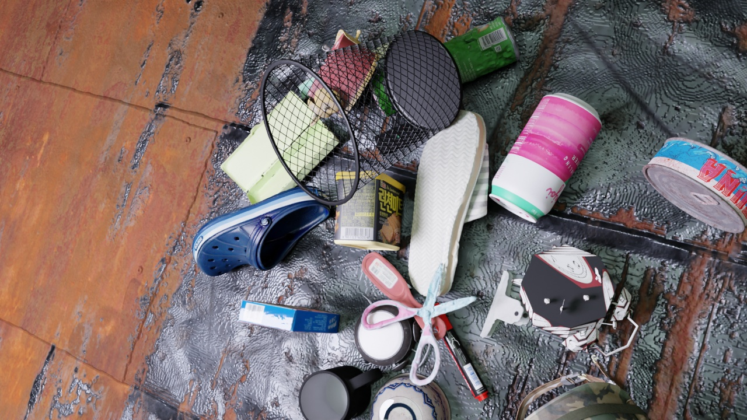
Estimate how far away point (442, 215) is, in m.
0.748
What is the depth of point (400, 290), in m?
0.776
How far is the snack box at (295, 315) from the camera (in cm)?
79.1
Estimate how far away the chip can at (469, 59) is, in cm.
82.1
